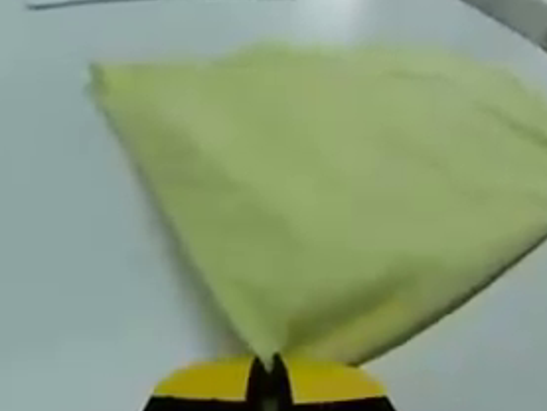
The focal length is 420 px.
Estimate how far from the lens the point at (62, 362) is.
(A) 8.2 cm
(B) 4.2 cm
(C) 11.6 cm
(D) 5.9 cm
(C) 11.6 cm

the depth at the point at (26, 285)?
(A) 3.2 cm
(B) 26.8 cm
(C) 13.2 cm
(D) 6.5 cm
(C) 13.2 cm

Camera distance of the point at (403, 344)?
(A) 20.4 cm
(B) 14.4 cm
(B) 14.4 cm

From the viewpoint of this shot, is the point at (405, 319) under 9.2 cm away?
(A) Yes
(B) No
(B) No

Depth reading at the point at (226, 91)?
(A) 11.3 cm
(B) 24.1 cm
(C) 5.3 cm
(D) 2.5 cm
(B) 24.1 cm

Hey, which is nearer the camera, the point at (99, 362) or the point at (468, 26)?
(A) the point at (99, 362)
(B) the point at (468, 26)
(A) the point at (99, 362)

